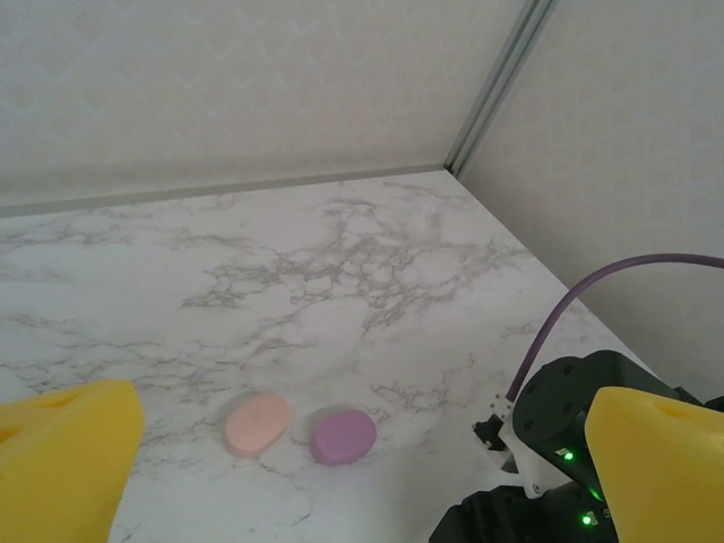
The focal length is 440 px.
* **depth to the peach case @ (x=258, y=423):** 37.4 centimeters
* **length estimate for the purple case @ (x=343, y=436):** 6.2 centimeters
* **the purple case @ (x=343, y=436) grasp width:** 4.3 centimeters
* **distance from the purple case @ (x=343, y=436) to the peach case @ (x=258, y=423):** 7.5 centimeters
